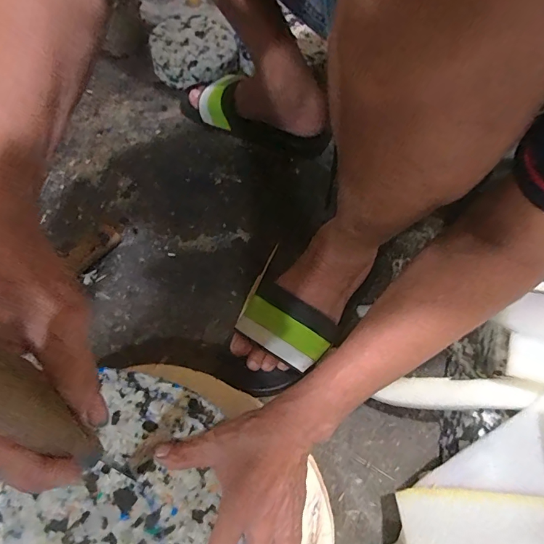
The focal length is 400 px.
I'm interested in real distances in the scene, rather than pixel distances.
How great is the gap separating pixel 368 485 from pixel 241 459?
0.652 ft

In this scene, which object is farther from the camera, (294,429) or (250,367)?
(250,367)

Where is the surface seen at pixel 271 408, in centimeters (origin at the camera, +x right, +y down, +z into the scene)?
(-0.1, 11.4, 32.3)

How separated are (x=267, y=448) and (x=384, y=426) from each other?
0.214 meters

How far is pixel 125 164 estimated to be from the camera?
64.9 cm

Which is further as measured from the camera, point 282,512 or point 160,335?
point 160,335

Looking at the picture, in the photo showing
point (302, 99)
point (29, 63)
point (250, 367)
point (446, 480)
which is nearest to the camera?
point (29, 63)

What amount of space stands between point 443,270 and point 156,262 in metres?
0.383

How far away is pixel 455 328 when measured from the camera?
1.020 ft

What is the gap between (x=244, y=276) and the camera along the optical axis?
559mm

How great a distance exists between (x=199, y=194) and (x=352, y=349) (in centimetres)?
39.9

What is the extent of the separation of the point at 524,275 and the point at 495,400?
0.594 feet

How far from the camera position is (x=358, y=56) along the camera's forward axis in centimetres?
15.9

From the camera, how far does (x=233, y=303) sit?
0.537 meters

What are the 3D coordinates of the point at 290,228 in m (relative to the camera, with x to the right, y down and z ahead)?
(0.025, -0.061, 0.597)

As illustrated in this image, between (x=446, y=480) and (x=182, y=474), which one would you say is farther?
(x=446, y=480)

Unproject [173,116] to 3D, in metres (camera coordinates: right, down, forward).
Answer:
(-0.172, -0.265, 0.717)

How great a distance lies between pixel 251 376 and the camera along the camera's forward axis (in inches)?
18.64

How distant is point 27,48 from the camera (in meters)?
0.233

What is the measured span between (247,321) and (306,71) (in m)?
0.360

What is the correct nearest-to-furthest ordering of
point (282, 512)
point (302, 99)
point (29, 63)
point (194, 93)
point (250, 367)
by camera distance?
point (29, 63) < point (282, 512) < point (250, 367) < point (302, 99) < point (194, 93)

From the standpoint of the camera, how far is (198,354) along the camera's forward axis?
490mm

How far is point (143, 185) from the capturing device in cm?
63.2
